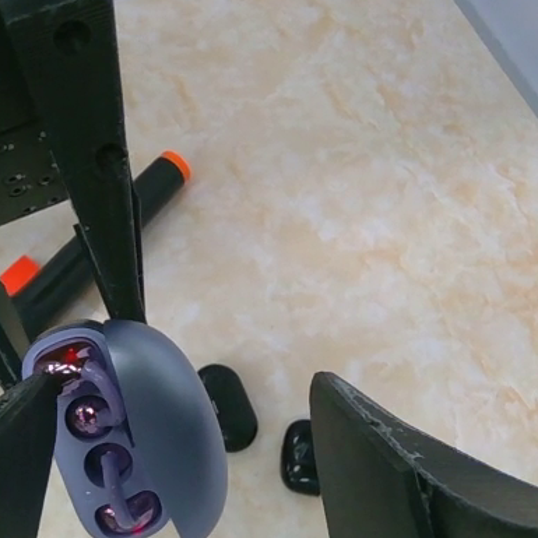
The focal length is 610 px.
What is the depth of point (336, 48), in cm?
61.8
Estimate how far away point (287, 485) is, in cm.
42.6
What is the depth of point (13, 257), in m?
0.50
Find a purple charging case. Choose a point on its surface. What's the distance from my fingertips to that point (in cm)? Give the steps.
Where the fingertips would meet: at (184, 385), depth ≈ 14.9 cm
Purple charging case: at (140, 445), depth ≈ 14.4 cm
Forward = object depth - fingertip depth = 14.4 - 14.9 = -0.5 cm
Right of the fingertips ≈ -1.0 cm
Down from the fingertips ≈ 1.4 cm
Distance = √(forward² + right² + down²) = √((-0.5)² + (-1.0)² + 1.4²) = 1.8 cm
